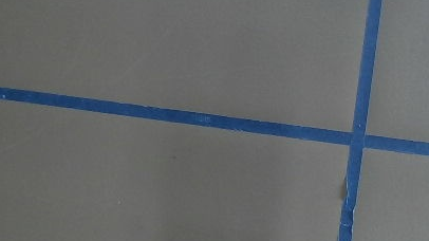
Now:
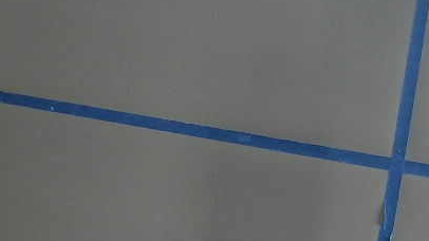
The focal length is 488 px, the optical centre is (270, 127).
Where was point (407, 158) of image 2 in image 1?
[367, 132]
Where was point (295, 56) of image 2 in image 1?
[252, 34]
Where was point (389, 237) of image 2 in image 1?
[352, 211]
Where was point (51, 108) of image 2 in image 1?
[2, 96]
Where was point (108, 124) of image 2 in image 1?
[63, 110]
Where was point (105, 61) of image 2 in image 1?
[56, 46]
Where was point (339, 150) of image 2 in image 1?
[300, 127]
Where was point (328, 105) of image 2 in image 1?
[287, 82]
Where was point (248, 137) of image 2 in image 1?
[208, 118]
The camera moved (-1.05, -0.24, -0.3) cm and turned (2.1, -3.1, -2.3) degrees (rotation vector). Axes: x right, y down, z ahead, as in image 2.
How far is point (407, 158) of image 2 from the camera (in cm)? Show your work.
In image 1: (367, 132)
Lens distortion: small
With the camera's turn undone = (367, 132) rotated by (-2.1, 3.1, 2.3) degrees = (394, 155)
Shift in x = 394 - 407 = -13 px
Pixels from centre = 394 - 270 = 124 px
Depth = (focal length * move right - pixels from centre * move ahead) / shift = (488 * (-1.05) - 124 * (-0.3)) / (-13) = (-512.4 - (-37.2)) / (-13) = -475.2 / (-13) = 36.6 cm
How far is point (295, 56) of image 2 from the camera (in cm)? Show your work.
In image 1: (252, 34)
Lens distortion: small
With the camera's turn undone = (252, 34) rotated by (-2.1, 3.1, 2.3) degrees = (282, 52)
Shift in x = 282 - 295 = -13 px
Pixels from centre = 282 - 270 = 12 px
Depth = (focal length * move right - pixels from centre * move ahead) / shift = (488 * (-1.05) - 12 * (-0.3)) / (-13) = (-512.4 - (-3.6)) / (-13) = -508.8 / (-13) = 39.1 cm
